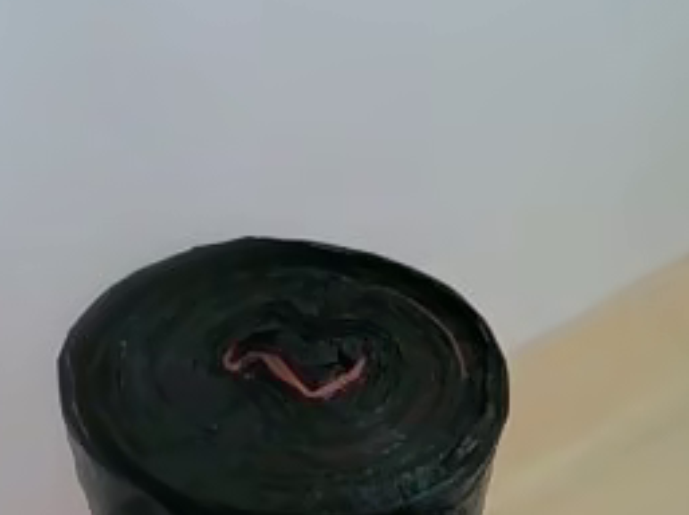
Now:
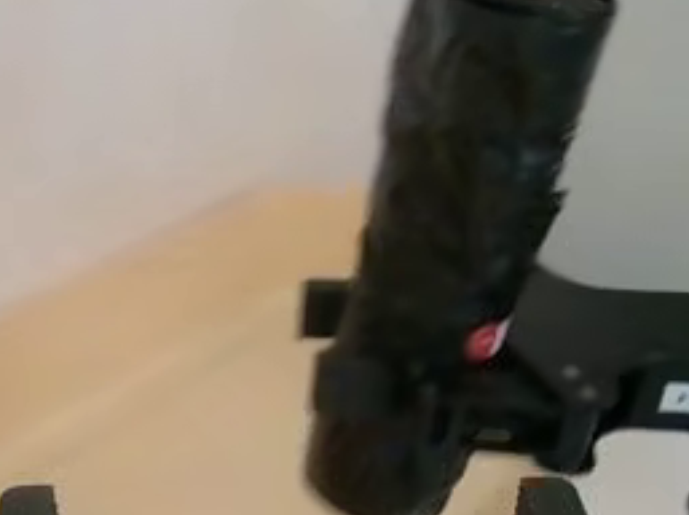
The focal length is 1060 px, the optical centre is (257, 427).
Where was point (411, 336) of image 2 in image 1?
moved
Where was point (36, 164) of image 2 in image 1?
[549, 218]
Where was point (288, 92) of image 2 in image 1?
out of view
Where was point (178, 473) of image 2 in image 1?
out of view
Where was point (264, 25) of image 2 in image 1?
out of view
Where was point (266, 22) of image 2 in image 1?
out of view
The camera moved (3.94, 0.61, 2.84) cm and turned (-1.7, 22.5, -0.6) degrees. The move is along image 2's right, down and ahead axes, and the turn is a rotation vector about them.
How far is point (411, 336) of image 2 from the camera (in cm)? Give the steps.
Same point in image 1: it moved, so can't triangulate
Depth ≈ 27.0 cm
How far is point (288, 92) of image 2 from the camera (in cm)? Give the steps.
Same point in image 1: out of view, so can't triangulate
Depth ≈ 64.3 cm
